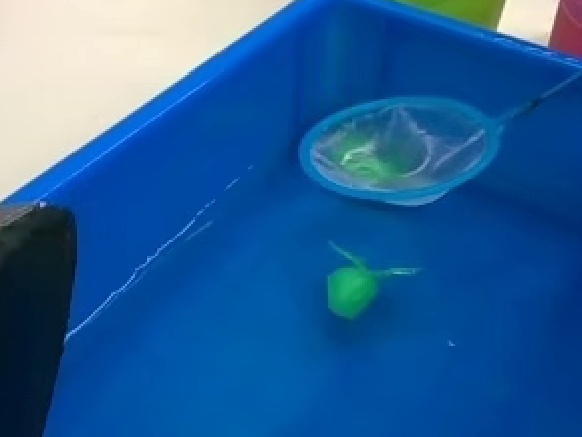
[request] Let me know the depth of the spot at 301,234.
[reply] 12.9 inches
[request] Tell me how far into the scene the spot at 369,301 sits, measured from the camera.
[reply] 11.9 inches
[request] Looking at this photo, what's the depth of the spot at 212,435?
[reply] 10.0 inches
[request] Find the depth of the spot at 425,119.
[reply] 13.9 inches
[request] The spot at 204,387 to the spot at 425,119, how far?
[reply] 6.2 inches
